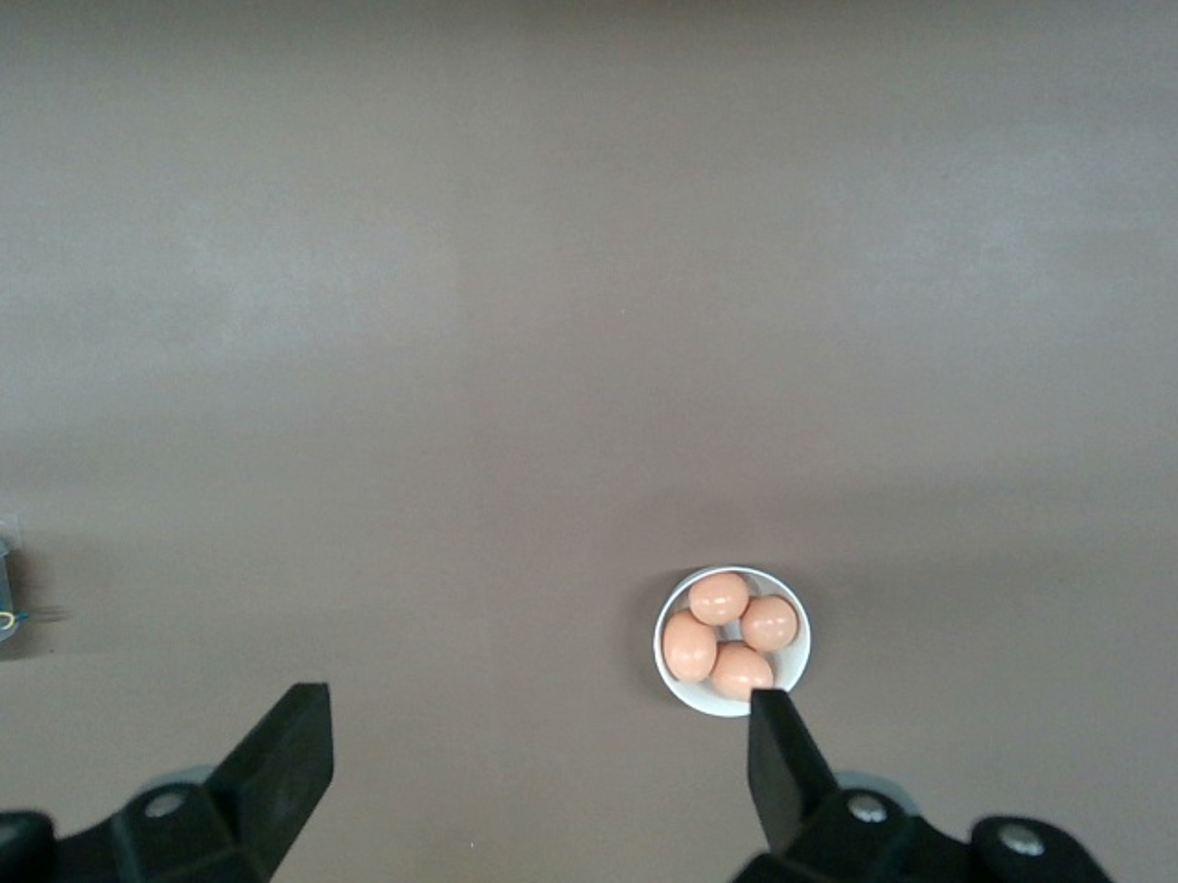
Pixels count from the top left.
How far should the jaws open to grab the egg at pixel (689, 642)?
4.0 cm.

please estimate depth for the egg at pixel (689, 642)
53.6 cm.

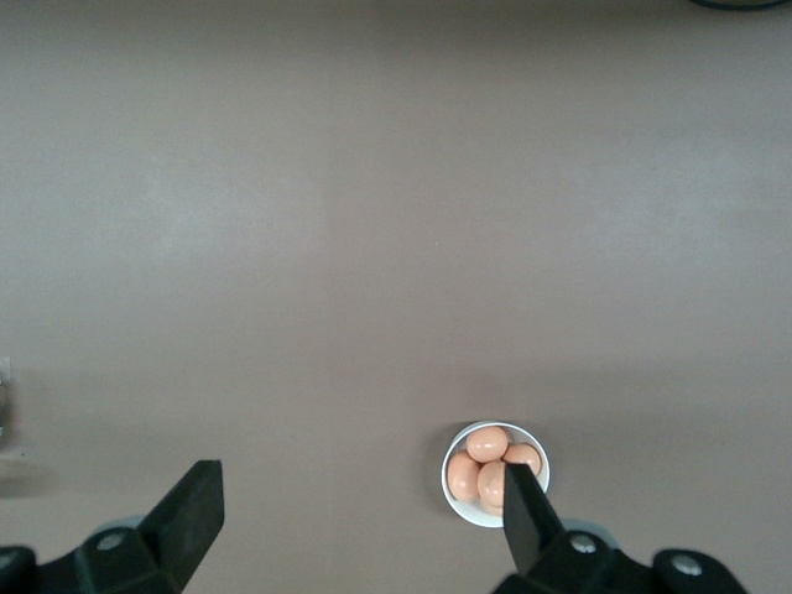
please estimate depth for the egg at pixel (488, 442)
51.8 cm.

